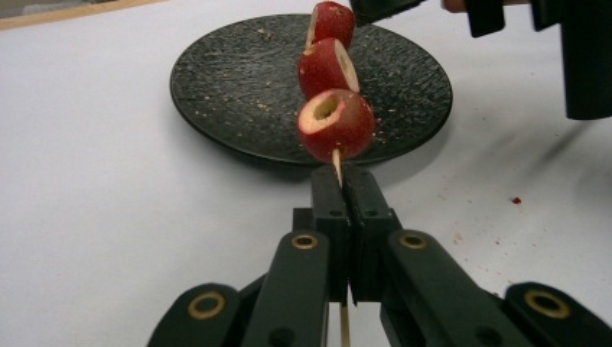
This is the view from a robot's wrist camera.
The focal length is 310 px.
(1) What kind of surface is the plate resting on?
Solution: A plain white surface
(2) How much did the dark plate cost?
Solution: Can't tell from the photo
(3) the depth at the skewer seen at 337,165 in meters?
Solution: 0.111 metres
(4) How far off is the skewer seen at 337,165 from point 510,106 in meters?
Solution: 0.224 metres
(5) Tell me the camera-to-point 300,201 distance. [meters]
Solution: 0.182 metres
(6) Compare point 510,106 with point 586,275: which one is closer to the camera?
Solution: Point 586,275
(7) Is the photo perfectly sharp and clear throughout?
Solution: No, it looks a bit soft and grainy, with some blur in places.
